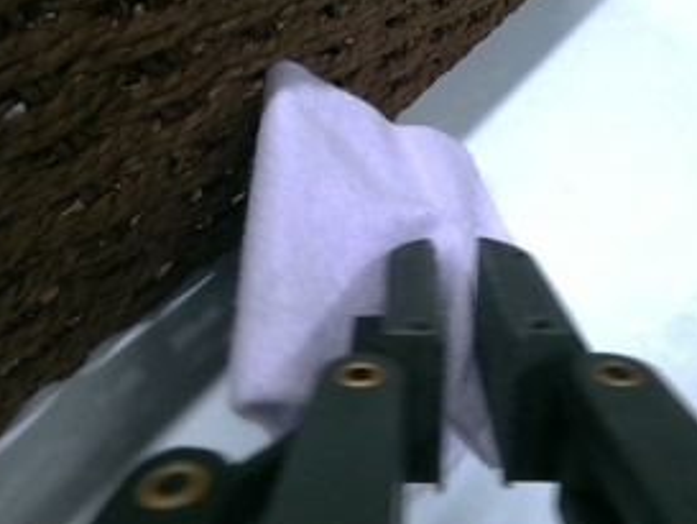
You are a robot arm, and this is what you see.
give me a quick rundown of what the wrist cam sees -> Two dark gripper fingers with brass-colored fittings reach in from the bottom, over a piece of pale lavender cloth. A brown woven basket-like object fills the upper left, and the surface underneath is white with some gray shadowing.
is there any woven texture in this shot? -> Yes, the brown thing at the upper left is woven.
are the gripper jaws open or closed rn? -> Nearly closed, small gap
The tabletop at (647, 190) or the lilac cloth at (353, 244): which one is nearer the camera? -> The lilac cloth.
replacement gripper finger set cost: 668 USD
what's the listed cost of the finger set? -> 668 USD
What is the true 3D distance from the lilac cloth at (353, 244) to the tabletop at (647, 190), in millimetres? -> Approx. 136 millimetres.
